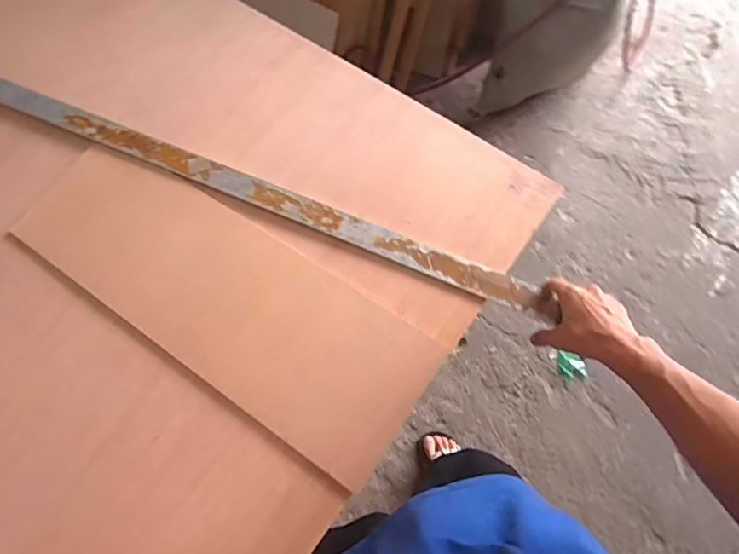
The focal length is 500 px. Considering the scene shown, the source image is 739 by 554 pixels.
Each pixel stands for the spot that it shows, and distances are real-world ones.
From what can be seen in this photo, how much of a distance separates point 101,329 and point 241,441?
23.3cm

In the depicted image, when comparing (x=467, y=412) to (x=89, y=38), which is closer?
(x=89, y=38)

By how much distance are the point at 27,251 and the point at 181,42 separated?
1.334 ft

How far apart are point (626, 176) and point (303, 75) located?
1247mm

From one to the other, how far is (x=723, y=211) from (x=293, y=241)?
1484 millimetres

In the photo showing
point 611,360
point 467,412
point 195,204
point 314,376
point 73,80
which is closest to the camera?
point 611,360

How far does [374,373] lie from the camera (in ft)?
1.998

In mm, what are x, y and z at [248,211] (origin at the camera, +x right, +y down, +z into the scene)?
(-163, -88, 662)

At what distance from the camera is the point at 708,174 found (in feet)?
5.311

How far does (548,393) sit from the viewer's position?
139.8 cm

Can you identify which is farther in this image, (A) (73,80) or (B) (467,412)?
(B) (467,412)

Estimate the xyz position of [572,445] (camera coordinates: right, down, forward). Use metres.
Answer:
(0.529, 0.441, 1.357)

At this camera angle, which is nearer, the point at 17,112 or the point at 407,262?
the point at 407,262

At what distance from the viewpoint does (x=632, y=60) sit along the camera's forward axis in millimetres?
1741

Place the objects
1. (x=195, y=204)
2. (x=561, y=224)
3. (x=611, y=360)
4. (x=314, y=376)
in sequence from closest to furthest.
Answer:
(x=611, y=360), (x=314, y=376), (x=195, y=204), (x=561, y=224)

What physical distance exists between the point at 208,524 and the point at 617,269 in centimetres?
136.3

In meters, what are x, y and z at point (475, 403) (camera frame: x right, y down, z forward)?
(0.285, 0.344, 1.386)

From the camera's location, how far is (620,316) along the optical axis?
57.0cm

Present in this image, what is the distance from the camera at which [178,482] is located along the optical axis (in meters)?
0.560

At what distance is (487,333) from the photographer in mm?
1450

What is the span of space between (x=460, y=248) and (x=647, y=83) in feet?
4.772

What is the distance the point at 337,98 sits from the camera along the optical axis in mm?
740

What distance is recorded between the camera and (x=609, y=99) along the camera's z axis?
169.3 centimetres
